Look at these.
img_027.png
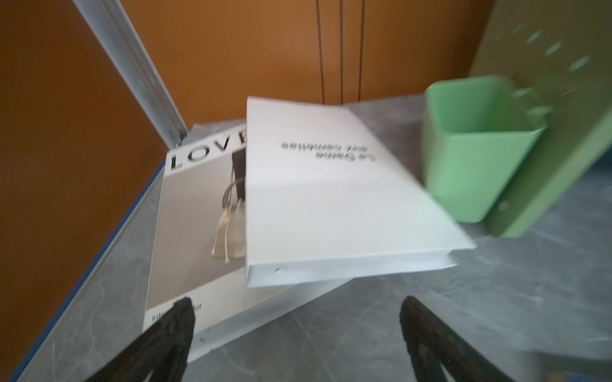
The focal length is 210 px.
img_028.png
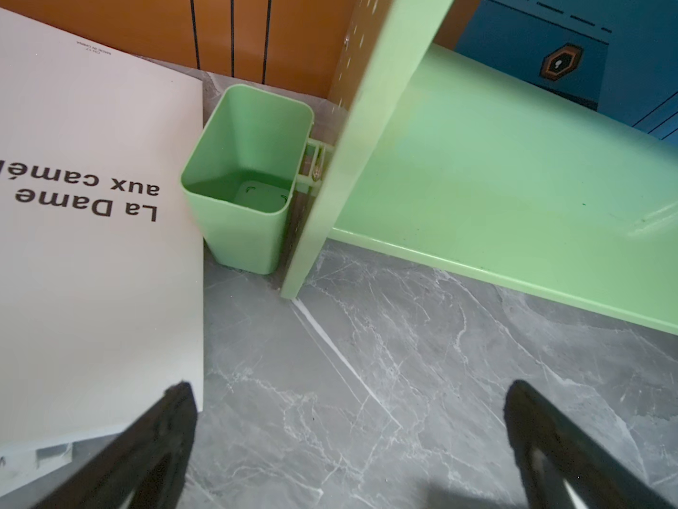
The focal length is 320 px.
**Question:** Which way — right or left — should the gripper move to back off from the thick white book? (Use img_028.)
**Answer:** right

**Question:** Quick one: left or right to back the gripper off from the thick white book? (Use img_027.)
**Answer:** right

